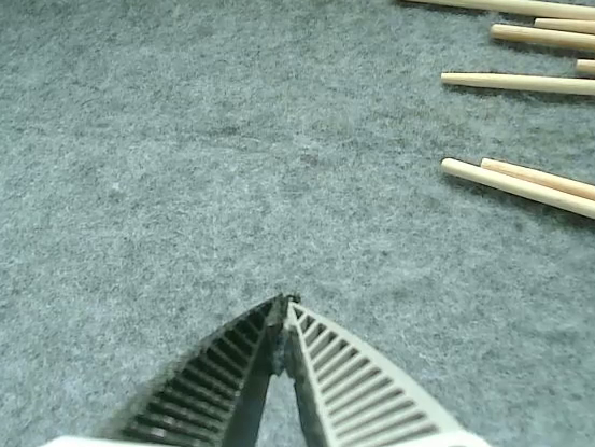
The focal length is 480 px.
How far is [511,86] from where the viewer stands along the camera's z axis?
19.3cm

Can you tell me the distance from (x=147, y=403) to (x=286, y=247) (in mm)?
105

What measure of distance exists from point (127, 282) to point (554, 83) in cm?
18.5

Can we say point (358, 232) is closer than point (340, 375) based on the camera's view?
No

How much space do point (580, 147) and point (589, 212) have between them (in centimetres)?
2.8

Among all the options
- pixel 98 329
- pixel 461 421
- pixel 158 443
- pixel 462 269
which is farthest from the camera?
pixel 98 329

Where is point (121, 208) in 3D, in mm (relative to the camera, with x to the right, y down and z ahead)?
(-79, -7, 217)

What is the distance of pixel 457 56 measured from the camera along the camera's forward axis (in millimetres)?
209

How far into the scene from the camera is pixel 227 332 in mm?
115

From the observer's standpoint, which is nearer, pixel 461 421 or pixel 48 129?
pixel 461 421

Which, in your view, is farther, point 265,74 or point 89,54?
point 89,54

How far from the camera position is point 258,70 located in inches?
9.21

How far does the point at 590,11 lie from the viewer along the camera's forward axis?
196mm

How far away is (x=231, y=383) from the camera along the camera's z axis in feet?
0.321

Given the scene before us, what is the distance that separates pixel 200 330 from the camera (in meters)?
0.182

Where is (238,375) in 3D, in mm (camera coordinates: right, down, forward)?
(-12, 32, 101)

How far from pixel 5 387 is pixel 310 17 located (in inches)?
8.32

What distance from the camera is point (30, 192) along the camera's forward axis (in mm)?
235

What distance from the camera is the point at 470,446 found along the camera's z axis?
7.5cm

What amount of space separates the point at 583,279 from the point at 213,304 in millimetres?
129

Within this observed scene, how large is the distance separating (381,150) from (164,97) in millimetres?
114

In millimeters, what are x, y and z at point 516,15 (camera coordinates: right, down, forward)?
(94, -89, 210)

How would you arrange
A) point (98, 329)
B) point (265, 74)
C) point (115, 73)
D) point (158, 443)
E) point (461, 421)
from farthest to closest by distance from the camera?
1. point (115, 73)
2. point (265, 74)
3. point (98, 329)
4. point (461, 421)
5. point (158, 443)
